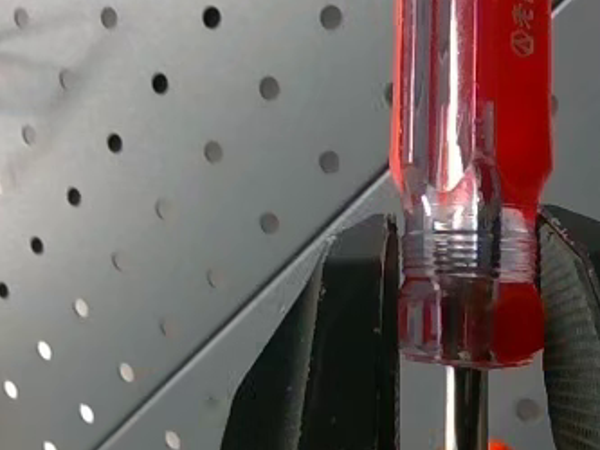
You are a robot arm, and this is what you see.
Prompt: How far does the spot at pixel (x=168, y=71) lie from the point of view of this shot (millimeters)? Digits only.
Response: 215

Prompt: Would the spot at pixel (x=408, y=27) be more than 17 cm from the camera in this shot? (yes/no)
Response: no

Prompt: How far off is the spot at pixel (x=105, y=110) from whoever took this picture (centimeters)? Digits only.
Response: 23.2

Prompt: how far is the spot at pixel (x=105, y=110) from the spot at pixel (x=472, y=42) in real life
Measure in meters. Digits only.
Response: 0.162

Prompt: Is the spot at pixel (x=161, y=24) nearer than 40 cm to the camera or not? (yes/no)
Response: yes

